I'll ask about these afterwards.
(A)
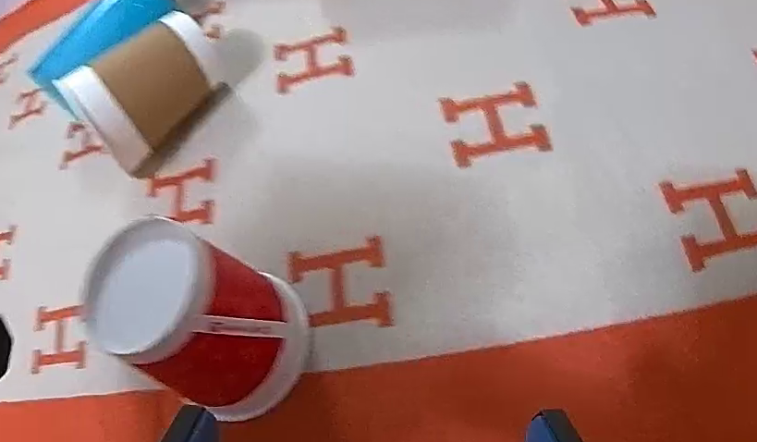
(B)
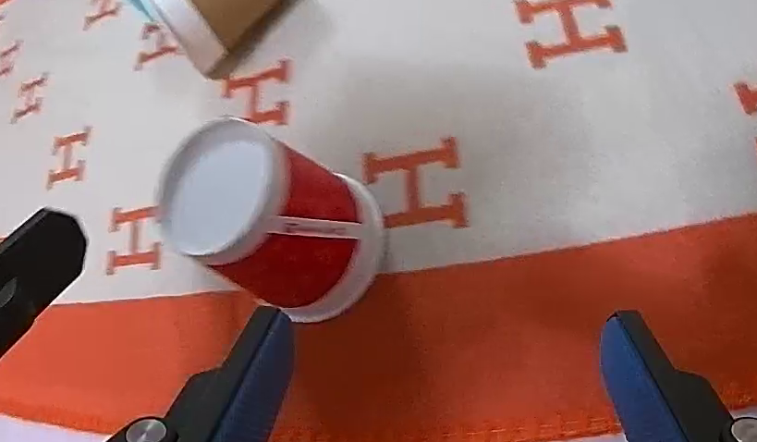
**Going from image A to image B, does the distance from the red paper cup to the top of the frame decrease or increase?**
decrease

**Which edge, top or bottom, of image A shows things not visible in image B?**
top

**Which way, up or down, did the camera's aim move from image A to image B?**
down

